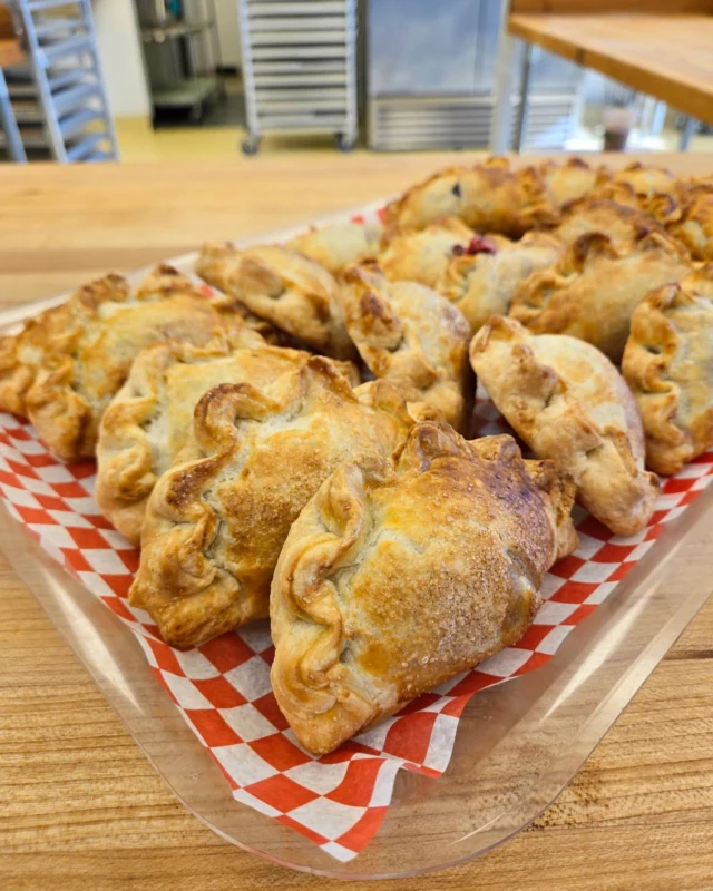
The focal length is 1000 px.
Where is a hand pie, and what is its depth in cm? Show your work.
Location: (410, 577)
Opposite edges: (279, 704), (548, 461)
Apparent size = √((548 − 279)² + (704 − 461)²) = 363 px
True size ≈ 12.0 cm
Depth = focal length × true size ÷ apparent size = 1000 × 12.0 ÷ 363 = 33.1 cm
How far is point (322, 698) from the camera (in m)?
0.317
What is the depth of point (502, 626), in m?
0.341
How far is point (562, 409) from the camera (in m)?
0.398
